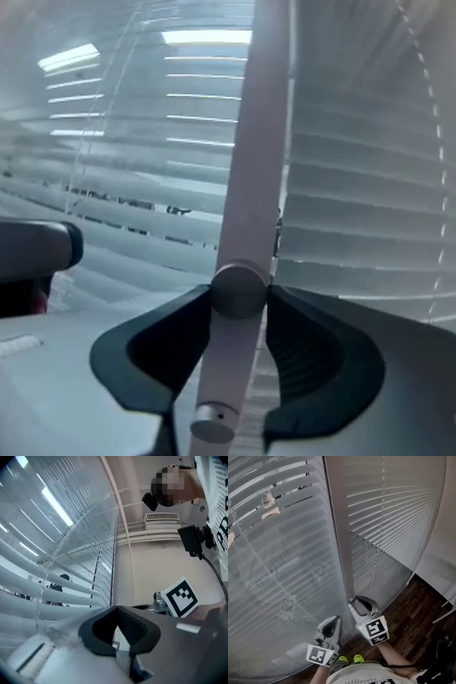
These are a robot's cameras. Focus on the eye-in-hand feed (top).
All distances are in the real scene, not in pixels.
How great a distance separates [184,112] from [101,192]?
0.393 feet

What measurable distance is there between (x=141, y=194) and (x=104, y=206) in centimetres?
4.8

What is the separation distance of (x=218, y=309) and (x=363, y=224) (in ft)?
0.405

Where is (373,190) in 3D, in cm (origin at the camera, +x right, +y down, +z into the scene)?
(11.5, -2.6, 13.6)

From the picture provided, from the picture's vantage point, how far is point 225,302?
0.367ft

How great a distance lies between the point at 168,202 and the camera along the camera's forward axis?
0.179 metres

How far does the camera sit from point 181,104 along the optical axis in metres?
0.171

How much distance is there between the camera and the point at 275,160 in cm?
10.8

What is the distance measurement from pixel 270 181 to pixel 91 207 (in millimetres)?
192

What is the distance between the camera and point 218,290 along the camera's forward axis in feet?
0.364

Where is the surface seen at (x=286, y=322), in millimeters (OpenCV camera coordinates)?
(25, 43, 86)

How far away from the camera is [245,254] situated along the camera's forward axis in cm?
11.8

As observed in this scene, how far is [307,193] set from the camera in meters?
0.145

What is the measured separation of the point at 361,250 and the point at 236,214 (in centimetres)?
10.8

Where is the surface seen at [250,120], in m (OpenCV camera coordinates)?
(0.013, -0.063, 0.106)

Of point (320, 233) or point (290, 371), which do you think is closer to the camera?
point (290, 371)

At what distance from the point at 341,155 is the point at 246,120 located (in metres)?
0.085

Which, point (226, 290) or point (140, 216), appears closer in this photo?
point (226, 290)

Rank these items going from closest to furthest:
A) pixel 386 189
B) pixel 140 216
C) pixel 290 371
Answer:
pixel 290 371 < pixel 386 189 < pixel 140 216

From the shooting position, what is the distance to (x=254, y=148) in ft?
0.355

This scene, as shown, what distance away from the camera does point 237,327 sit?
11.5cm

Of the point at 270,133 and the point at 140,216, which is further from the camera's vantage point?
the point at 140,216

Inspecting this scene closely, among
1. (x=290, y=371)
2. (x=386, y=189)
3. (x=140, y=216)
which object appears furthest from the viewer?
(x=140, y=216)
